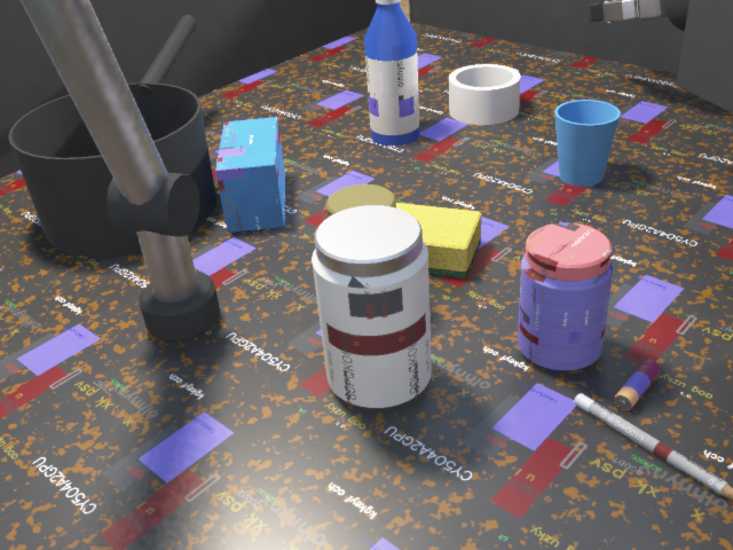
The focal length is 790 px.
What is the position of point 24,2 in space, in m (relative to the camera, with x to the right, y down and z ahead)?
(-0.217, -0.173, 0.499)

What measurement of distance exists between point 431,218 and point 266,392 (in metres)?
0.252

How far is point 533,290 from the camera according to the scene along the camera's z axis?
59.9 cm

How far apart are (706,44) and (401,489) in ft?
1.796

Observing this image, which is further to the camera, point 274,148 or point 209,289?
point 274,148

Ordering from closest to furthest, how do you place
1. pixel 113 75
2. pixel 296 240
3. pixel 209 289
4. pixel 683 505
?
1. pixel 683 505
2. pixel 113 75
3. pixel 209 289
4. pixel 296 240

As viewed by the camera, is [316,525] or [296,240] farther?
[296,240]

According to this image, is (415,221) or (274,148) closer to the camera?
(415,221)

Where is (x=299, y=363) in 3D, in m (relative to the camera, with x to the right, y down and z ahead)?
(-0.056, 0.075, 0.662)

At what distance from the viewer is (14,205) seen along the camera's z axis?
3.071 ft

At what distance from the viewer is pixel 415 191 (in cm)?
89.6

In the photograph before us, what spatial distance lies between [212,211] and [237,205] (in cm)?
6.9

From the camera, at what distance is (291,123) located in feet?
3.549

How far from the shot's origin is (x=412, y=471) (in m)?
0.557

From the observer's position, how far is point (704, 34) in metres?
0.783

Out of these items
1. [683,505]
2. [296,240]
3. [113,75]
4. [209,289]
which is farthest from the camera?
[296,240]

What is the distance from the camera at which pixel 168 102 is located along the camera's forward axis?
36.22 inches

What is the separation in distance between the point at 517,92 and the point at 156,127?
0.462 m

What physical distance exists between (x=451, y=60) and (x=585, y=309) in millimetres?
748

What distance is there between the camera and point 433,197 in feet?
2.893

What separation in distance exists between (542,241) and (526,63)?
685 mm

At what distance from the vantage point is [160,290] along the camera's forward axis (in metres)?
0.682

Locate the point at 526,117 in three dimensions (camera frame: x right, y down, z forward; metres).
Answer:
(0.212, -0.209, 1.043)
